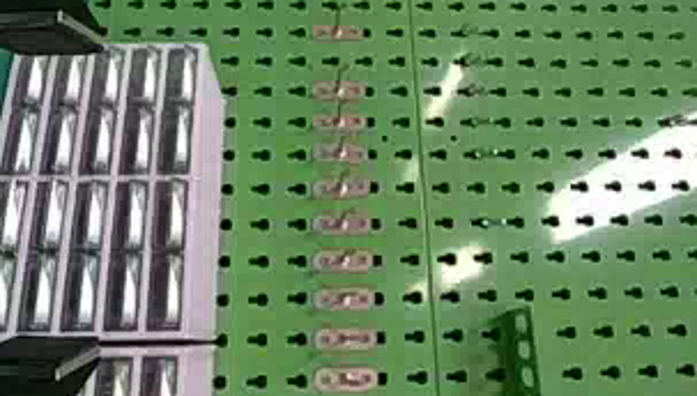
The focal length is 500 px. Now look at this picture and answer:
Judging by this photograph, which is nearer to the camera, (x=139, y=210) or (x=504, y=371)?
(x=139, y=210)

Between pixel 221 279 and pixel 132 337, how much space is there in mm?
178

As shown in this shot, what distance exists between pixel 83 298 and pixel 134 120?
19.2cm

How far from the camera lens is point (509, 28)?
2.554 ft

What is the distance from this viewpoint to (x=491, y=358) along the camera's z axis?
0.636 m

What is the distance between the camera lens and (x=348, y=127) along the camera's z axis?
0.711 m

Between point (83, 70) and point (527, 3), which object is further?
point (527, 3)

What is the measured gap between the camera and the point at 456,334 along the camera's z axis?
0.659m

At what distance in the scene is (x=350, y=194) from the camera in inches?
26.86

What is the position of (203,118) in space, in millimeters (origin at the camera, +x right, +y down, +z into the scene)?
(-167, -91, 563)

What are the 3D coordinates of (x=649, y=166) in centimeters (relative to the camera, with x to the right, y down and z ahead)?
(43.1, -4.5, 73.0)

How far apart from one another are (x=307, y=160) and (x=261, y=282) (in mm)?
179

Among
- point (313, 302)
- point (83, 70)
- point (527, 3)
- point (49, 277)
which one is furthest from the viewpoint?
point (527, 3)

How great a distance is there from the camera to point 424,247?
669mm

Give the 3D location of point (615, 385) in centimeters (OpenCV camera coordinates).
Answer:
(33.5, 23.6, 63.8)

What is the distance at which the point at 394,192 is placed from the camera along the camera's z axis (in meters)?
0.687

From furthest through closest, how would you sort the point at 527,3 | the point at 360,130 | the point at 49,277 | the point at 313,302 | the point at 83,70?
the point at 527,3 > the point at 360,130 > the point at 313,302 > the point at 83,70 > the point at 49,277

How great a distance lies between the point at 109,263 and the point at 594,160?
2.129ft

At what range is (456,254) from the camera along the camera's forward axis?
672 millimetres

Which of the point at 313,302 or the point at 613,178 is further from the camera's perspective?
the point at 613,178

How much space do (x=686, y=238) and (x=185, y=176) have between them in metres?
0.668

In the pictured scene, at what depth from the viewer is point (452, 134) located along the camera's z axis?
720 mm

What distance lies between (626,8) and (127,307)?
2.766ft
